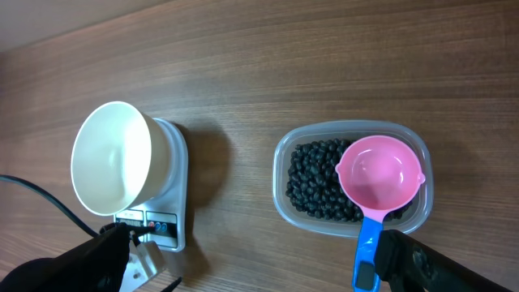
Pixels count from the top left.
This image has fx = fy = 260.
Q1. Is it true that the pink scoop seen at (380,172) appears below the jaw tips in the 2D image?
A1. no

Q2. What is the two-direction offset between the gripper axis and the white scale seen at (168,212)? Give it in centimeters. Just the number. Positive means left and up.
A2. [+14.5, -20.3]

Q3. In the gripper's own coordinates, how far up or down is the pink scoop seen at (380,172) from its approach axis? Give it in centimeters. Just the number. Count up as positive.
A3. -7.0

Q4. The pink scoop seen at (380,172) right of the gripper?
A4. yes

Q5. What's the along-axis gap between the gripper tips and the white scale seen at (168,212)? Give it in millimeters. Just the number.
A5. 267

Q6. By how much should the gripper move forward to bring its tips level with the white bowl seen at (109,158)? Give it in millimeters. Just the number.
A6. 321

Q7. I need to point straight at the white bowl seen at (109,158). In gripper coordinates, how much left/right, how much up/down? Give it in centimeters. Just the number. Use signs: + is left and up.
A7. [+25.2, -13.3]

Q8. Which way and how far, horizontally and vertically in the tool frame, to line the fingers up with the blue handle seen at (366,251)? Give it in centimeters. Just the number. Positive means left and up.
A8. [-10.5, -12.6]

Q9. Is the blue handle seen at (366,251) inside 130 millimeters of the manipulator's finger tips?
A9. no

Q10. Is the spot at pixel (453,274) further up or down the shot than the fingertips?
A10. down

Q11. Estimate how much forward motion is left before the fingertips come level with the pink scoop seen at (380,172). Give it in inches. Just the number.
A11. 6.7

